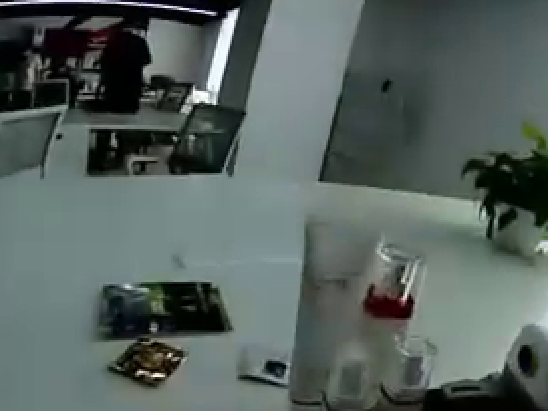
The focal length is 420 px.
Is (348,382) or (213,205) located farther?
(213,205)

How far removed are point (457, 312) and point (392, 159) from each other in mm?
3013

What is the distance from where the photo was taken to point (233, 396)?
354 mm

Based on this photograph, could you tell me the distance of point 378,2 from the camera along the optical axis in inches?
149.53

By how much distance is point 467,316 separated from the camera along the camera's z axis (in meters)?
0.577

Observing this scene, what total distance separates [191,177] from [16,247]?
613mm

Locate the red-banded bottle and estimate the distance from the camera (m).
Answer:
[390, 284], 0.297 m

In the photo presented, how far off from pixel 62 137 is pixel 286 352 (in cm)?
215.6

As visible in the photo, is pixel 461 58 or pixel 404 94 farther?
pixel 404 94

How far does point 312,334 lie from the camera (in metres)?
0.294

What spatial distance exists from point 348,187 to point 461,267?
0.623 meters

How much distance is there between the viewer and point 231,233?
77.6cm

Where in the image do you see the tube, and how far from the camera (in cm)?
(320,308), 28.8 cm

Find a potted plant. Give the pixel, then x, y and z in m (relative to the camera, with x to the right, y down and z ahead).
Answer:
(539, 199), at (0.656, -0.045, 0.910)

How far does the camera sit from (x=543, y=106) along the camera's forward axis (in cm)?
229.2

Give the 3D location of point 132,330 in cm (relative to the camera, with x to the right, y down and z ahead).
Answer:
(-16.1, 12.7, 43.1)

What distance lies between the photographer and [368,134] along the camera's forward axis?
12.188ft

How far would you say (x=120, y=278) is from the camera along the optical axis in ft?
1.792

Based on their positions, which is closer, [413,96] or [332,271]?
[332,271]

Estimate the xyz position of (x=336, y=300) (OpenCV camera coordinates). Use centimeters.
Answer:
(4.4, 6.7, 28.8)
